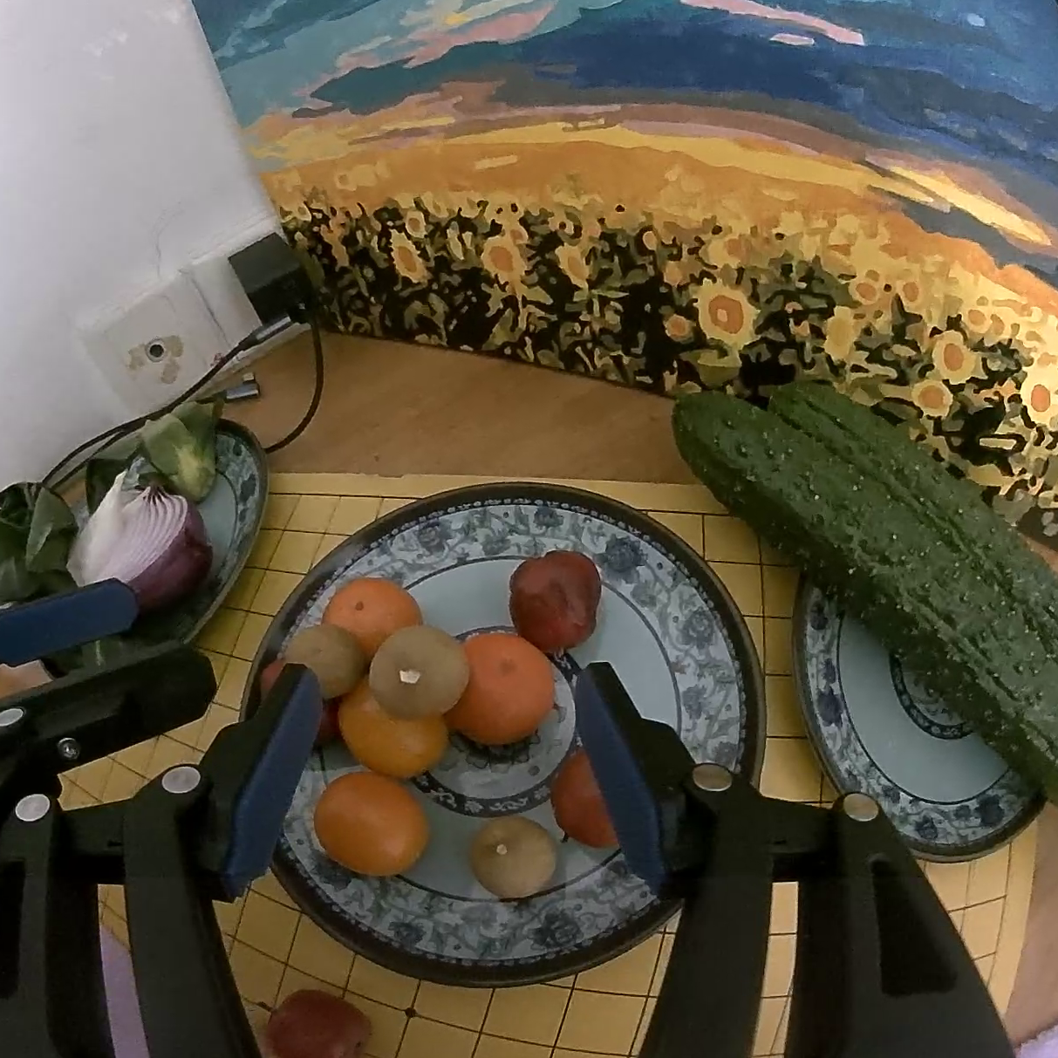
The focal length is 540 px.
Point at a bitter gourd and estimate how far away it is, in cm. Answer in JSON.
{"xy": [868, 545], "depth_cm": 12.2}
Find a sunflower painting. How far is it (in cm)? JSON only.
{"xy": [665, 172], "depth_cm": 15.8}
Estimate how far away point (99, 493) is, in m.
0.235
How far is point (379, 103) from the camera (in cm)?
19.3
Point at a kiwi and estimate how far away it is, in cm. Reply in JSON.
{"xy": [417, 675], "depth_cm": 13.1}
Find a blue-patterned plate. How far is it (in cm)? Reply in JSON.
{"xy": [887, 739], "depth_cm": 12.4}
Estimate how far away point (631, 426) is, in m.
0.242
